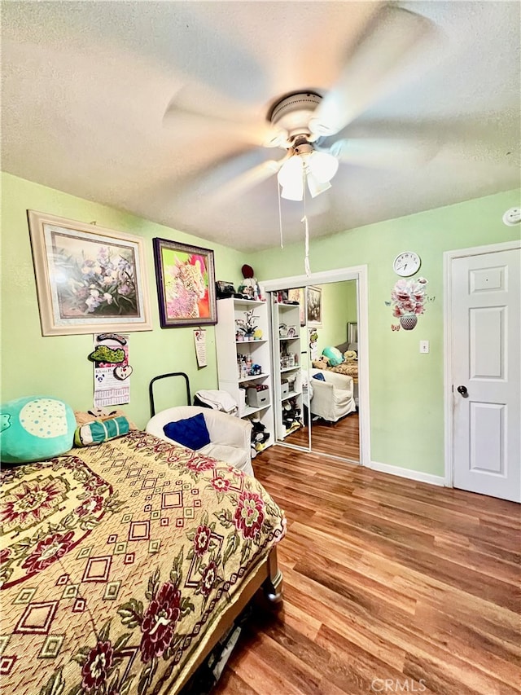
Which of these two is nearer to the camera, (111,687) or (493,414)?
(111,687)

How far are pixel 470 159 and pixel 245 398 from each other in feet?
9.10

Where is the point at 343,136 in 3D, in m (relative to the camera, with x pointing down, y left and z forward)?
(-1.04, -0.41, 1.32)

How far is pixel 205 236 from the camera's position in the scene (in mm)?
2721

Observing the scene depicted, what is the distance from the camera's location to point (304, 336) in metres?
3.20

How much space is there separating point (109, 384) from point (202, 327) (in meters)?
1.07

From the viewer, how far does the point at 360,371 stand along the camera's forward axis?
8.95 ft

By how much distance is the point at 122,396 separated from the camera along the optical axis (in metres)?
2.12

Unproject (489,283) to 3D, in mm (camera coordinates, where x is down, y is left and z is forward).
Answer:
(-502, -1790, 2098)

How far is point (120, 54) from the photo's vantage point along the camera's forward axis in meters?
0.92

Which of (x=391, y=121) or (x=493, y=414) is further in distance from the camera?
(x=493, y=414)

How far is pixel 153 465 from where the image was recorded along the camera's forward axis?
1.43m

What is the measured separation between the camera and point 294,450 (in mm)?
3248

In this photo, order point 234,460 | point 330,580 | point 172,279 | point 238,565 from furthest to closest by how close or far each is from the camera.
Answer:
point 172,279 > point 234,460 > point 330,580 > point 238,565

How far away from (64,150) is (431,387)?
3034 mm

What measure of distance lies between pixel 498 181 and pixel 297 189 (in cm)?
151

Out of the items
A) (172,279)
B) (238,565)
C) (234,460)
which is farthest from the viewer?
(172,279)

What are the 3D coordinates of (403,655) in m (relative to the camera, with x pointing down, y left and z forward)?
(1.33, -0.62, 1.16)

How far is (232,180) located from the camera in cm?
170

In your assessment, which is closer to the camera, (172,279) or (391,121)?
(391,121)

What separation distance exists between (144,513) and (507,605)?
183 cm

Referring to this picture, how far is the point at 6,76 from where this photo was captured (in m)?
0.98

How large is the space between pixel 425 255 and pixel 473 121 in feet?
3.85
